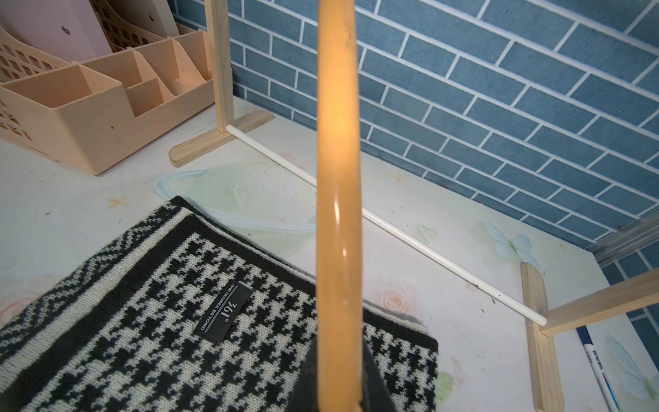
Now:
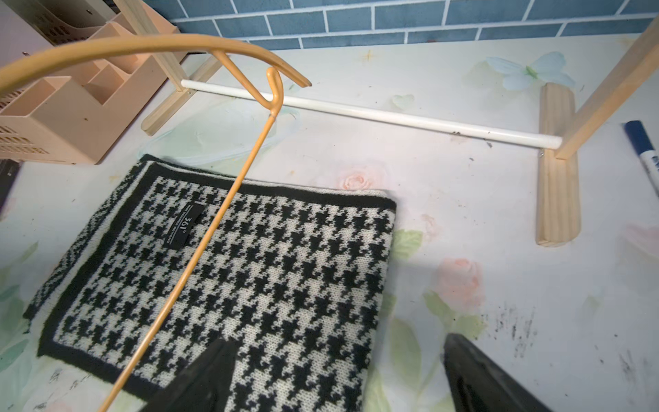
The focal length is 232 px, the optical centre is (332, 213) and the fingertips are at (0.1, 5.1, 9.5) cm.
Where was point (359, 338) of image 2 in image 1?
out of view
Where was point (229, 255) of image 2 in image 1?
[279, 366]
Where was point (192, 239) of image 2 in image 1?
[234, 333]
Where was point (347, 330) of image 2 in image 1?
out of view
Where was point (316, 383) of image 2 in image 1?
out of view
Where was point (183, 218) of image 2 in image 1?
[226, 301]
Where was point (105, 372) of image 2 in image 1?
out of view
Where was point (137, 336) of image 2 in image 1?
out of view
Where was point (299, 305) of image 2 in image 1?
out of view
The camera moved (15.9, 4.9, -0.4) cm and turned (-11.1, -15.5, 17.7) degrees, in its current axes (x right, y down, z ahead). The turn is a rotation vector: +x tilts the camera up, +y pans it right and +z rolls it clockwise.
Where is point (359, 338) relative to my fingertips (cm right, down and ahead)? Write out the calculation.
In image 1: out of view, so can't triangulate
Depth by eye: about 19.0 cm
Right of the camera: about 2.2 cm
Down from the camera: about 9.5 cm
From the fingertips = (right, down, depth) - fingertips = (2.2, 9.5, 19.0) - (0.1, 5.1, 9.5) = (2.1, 4.4, 9.5) cm
Between the fingers? no
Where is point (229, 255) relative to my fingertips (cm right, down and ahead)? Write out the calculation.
In image 1: (279, 366)
Lens distortion: small
With the camera's turn undone = (279, 366) rotated by (11.1, 15.5, -17.7) degrees = (381, 307)
Shift in x = 381 - 229 = 152 px
Pixels from centre = 381 - 332 = 49 px
Depth = (focal length * move right - pixels from centre * move ahead) / shift = (232 * 15.9 - 49 * (-0.4)) / 152 = (3688.8 - (-19.6)) / 152 = 3708.4 / 152 = 24.4 cm
Right of the camera: about -10.9 cm
Down from the camera: about 4.1 cm
From the fingertips = (right, down, depth) - fingertips = (-10.9, 4.1, 24.4) - (0.1, 5.1, 9.5) = (-11.0, -1.0, 14.9) cm
Between the fingers? no
